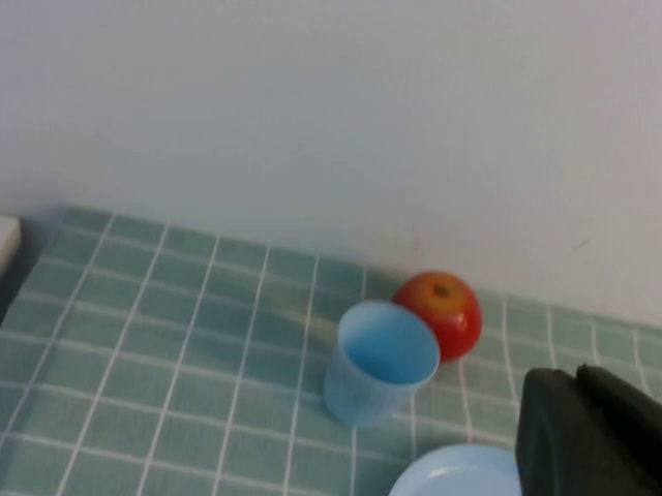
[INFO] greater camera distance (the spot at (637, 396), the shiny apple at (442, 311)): the shiny apple at (442, 311)
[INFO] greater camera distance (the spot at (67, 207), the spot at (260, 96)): the spot at (67, 207)
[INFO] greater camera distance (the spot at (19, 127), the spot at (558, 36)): the spot at (19, 127)
